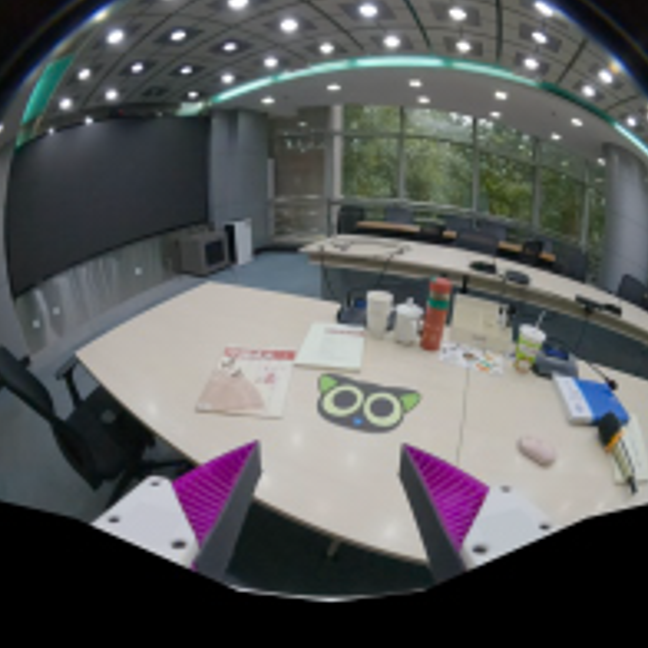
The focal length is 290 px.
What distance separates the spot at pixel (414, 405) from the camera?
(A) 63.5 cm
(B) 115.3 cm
(A)
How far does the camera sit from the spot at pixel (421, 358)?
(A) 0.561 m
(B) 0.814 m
(B)
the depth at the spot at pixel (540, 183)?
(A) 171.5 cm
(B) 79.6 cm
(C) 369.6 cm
(C)
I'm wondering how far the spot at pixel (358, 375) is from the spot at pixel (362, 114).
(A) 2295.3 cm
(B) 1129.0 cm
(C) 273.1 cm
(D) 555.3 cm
(D)
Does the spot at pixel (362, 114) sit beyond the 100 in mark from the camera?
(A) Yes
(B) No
(A)
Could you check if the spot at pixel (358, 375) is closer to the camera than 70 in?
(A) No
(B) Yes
(B)
